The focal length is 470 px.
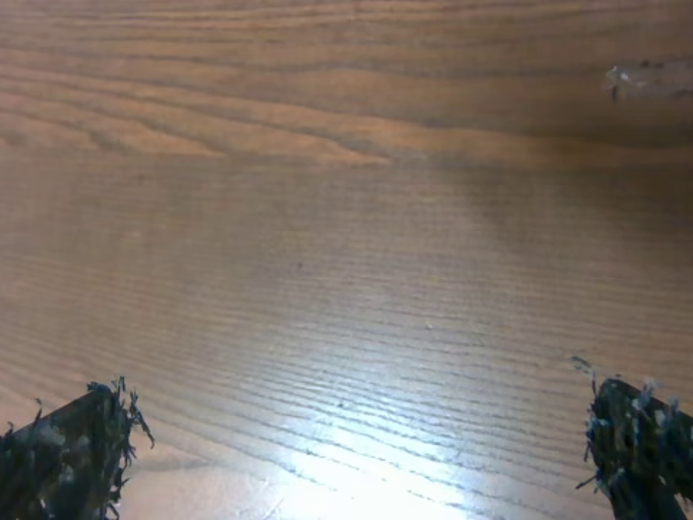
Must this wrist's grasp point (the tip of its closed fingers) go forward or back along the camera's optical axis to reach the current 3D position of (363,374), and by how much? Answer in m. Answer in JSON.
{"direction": "forward", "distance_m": 0.151}

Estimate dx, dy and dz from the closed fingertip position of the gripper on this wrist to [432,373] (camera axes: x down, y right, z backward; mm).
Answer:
(22, 43, -140)

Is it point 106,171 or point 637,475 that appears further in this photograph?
point 106,171

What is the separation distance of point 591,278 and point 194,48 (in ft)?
0.858

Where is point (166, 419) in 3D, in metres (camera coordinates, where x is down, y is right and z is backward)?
(0.096, -0.109, -0.283)

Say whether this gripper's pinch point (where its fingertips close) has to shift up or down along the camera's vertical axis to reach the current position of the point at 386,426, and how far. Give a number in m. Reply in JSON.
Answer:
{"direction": "down", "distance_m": 0.051}

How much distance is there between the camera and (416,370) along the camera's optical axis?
23.7 centimetres

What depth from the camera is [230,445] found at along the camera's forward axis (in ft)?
0.880

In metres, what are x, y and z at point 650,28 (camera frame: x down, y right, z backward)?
(-0.106, 0.139, -0.212)

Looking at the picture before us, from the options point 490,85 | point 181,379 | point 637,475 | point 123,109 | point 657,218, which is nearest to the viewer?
point 637,475

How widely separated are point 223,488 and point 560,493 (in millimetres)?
180

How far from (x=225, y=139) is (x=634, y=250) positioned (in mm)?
224

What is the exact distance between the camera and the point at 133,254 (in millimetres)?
296

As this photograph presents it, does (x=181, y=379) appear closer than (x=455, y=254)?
No

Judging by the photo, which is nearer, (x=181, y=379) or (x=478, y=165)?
(x=478, y=165)

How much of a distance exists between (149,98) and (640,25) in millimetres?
276

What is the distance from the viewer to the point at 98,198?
12.10 inches

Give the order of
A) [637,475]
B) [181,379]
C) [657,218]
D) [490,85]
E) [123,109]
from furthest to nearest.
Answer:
[123,109], [181,379], [490,85], [657,218], [637,475]

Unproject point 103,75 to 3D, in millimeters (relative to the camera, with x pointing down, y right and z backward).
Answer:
(-124, -163, -312)

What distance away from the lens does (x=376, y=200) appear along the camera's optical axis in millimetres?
248

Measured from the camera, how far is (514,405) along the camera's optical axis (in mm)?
222

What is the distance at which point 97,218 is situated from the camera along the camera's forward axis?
30.7cm

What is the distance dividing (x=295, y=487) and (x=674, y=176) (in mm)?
242

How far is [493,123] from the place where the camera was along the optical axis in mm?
232

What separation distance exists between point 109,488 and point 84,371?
0.249m

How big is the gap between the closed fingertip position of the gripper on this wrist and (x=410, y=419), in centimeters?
15.3

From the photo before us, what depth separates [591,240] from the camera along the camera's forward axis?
21.5 cm
